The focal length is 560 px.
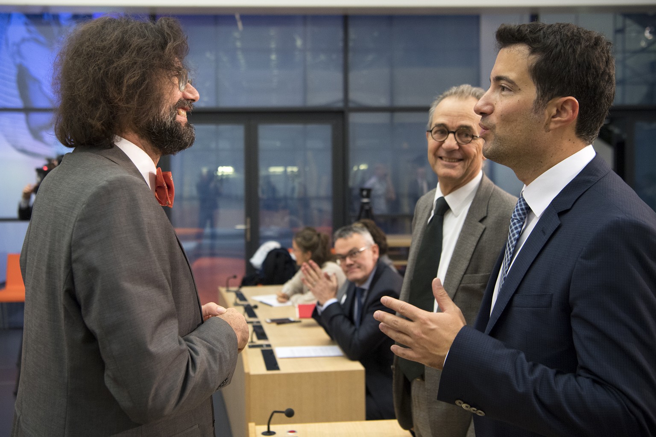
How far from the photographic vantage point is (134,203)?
1043 millimetres

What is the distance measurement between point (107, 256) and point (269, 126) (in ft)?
21.0

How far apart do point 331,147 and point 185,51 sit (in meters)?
6.01

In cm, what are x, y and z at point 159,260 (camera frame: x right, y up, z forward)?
(-32, -8, 107)

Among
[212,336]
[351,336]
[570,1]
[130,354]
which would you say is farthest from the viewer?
[570,1]

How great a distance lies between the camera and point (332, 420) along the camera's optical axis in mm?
2779

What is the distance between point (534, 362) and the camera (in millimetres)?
1085

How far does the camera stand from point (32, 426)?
3.66ft

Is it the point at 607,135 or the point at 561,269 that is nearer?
the point at 561,269

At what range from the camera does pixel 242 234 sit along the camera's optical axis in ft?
24.1

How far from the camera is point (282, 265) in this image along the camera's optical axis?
19.7 ft

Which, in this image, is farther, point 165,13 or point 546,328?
point 165,13

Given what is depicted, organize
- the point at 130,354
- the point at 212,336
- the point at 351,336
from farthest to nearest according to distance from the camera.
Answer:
1. the point at 351,336
2. the point at 212,336
3. the point at 130,354

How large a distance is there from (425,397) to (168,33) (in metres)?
1.31

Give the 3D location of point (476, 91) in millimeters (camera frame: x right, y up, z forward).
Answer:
(504, 432, 1917)

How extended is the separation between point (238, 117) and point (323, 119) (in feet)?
3.57

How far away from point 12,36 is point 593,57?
7.53 m

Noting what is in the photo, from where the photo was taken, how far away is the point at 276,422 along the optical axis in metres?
2.72

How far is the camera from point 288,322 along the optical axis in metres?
3.90

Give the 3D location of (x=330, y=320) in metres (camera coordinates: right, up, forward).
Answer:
(0.01, -0.57, 3.15)

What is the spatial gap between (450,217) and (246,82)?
18.7ft

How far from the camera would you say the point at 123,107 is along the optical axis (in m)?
1.18
